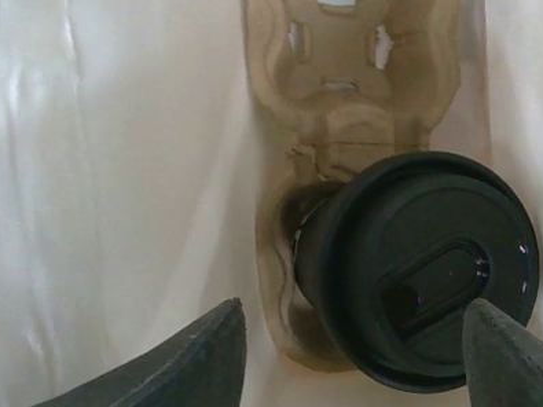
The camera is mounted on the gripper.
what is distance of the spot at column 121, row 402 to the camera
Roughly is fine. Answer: 9 centimeters
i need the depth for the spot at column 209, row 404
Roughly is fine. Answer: 12 centimeters
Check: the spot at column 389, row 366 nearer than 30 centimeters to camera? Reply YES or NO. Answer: YES
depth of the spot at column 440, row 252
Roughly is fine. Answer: 14 centimeters
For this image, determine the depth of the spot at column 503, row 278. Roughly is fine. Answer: 15 centimeters
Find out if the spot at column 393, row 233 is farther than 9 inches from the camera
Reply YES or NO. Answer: NO
